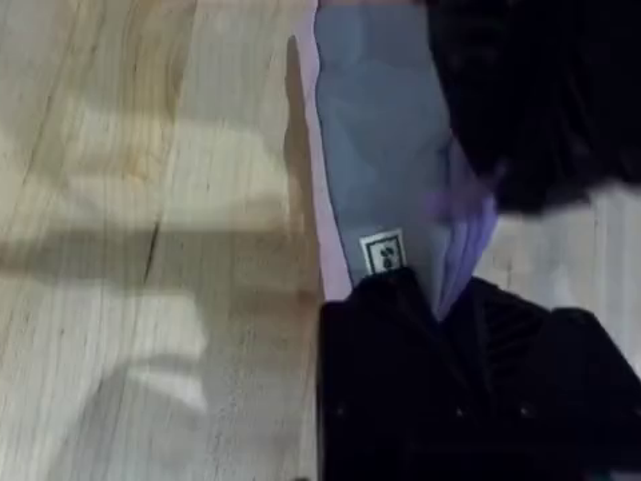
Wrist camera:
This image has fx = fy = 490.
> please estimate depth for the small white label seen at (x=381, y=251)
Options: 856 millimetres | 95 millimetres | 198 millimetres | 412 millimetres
198 millimetres
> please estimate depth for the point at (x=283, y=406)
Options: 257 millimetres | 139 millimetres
257 millimetres
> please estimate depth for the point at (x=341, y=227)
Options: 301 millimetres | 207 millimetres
207 millimetres
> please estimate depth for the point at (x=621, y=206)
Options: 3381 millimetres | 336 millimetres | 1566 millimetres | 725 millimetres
336 millimetres
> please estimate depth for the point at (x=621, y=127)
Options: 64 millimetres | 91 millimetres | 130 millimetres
91 millimetres
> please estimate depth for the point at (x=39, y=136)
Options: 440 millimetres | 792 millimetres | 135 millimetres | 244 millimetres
244 millimetres
